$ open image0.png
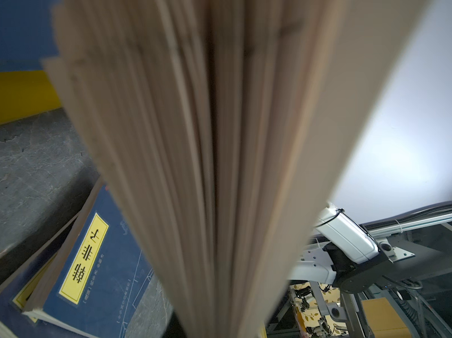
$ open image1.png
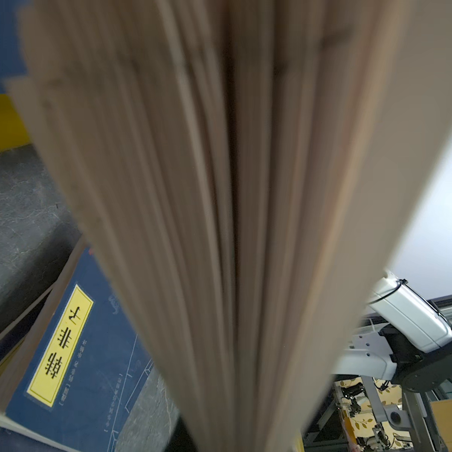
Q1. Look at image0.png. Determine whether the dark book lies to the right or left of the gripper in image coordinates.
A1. left

